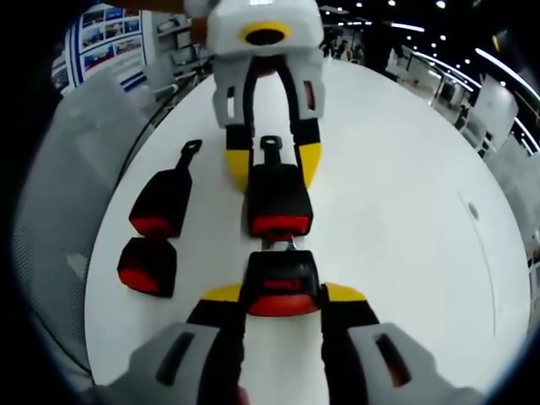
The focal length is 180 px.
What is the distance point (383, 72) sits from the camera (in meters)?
2.83

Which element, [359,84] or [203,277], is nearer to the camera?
[203,277]

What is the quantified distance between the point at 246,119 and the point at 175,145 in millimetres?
162

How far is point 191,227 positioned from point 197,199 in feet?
0.11

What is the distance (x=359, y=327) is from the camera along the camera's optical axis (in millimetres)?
55

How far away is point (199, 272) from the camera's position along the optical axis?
0.432 feet

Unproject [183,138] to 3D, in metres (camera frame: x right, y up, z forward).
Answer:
(-0.148, 0.109, 0.244)

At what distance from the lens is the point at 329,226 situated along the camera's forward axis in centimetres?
16.2

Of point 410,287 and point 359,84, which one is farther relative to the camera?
point 359,84

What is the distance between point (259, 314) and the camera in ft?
0.33

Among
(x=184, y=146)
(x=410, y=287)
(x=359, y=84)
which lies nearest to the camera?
(x=410, y=287)

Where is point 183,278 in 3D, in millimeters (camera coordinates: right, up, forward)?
(-78, -60, 128)

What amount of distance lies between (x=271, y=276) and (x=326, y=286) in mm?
37

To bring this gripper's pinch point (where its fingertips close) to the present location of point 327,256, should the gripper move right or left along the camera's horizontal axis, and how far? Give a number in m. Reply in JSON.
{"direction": "right", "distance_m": 0.041}

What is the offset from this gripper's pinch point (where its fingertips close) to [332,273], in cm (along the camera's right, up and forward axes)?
(4.3, 0.6, 1.1)

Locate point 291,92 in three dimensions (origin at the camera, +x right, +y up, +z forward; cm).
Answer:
(1.3, 9.7, 12.9)

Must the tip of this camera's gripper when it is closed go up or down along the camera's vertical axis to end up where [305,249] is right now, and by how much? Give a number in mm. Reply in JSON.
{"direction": "up", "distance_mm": 25}

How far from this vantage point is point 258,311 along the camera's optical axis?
3.94 inches

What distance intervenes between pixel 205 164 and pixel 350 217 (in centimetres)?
18.0

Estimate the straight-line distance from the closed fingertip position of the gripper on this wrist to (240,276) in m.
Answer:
0.03

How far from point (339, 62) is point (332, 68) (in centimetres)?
54.7

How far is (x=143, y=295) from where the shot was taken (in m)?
0.11

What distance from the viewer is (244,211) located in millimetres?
169

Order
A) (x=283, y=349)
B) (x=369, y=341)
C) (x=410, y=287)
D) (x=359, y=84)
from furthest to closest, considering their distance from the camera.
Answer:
(x=359, y=84) → (x=410, y=287) → (x=283, y=349) → (x=369, y=341)

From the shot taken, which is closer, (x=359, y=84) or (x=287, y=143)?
(x=287, y=143)

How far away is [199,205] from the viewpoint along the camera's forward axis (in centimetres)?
17.1

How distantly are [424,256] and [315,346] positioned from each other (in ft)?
0.49
